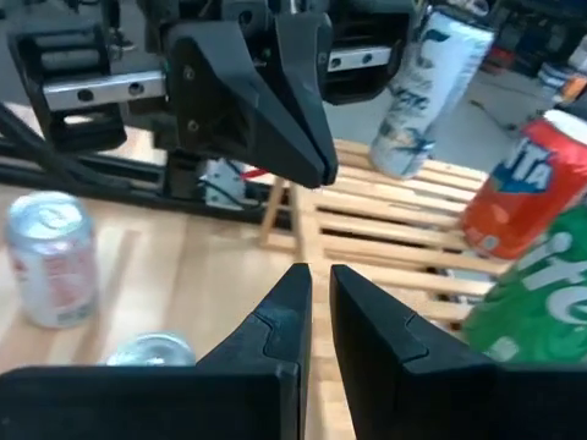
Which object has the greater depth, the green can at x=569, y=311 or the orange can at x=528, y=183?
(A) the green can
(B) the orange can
(B) the orange can

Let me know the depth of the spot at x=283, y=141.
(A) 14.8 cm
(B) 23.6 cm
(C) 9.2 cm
(A) 14.8 cm

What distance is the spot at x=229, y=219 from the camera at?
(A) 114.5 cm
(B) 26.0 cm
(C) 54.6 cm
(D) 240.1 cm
(C) 54.6 cm

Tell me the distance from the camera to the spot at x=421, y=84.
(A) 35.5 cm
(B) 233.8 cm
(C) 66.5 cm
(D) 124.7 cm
(A) 35.5 cm

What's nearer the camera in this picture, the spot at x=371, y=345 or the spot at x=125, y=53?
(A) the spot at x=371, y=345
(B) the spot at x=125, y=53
(A) the spot at x=371, y=345

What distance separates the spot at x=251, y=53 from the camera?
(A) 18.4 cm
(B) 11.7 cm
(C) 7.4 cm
(A) 18.4 cm

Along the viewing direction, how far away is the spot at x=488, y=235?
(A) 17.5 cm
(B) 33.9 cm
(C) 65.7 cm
(B) 33.9 cm

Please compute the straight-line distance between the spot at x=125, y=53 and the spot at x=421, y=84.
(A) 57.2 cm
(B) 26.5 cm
(B) 26.5 cm

